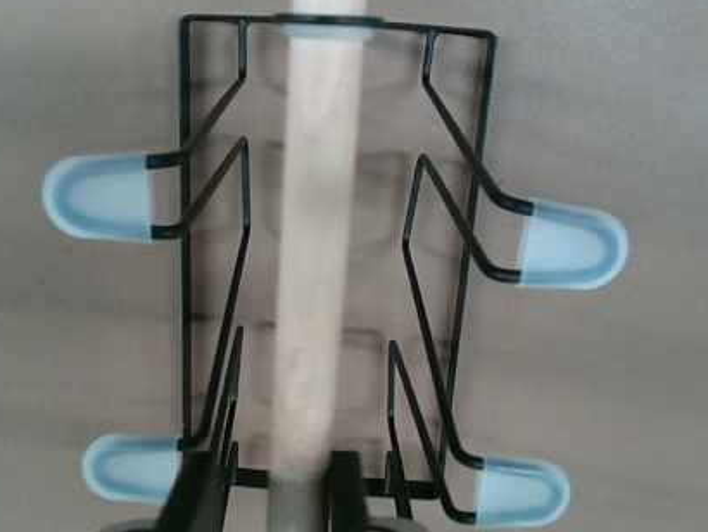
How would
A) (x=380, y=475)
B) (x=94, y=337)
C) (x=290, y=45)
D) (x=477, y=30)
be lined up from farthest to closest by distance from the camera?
(x=380, y=475)
(x=94, y=337)
(x=477, y=30)
(x=290, y=45)

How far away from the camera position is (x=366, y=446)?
347mm

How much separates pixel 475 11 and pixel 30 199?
0.217 metres

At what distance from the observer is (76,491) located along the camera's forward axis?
356 millimetres

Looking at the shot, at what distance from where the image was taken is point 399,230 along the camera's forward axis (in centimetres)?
30.8

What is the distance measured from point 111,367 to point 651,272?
0.264m

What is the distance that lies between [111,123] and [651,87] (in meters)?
0.235

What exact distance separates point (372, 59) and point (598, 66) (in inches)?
3.76

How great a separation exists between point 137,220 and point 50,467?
260 millimetres

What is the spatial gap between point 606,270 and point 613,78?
0.515 ft

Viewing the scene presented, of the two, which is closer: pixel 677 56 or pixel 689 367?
pixel 677 56

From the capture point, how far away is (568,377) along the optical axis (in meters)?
0.334

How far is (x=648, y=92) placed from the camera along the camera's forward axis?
0.289m

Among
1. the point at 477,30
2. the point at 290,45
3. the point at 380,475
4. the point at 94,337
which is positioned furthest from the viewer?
the point at 380,475

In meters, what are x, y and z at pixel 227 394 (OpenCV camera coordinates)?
(-0.063, 0.063, 0.330)

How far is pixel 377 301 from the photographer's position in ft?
1.050

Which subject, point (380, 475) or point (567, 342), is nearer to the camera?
point (567, 342)

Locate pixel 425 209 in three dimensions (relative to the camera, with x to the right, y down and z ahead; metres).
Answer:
(0.032, -0.026, 0.305)

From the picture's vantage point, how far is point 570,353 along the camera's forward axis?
330 mm

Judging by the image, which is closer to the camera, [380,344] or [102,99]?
[102,99]

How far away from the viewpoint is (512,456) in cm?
34.9

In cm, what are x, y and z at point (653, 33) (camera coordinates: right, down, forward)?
(12.4, -9.7, 28.0)

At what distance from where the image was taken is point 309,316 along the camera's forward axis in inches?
5.40
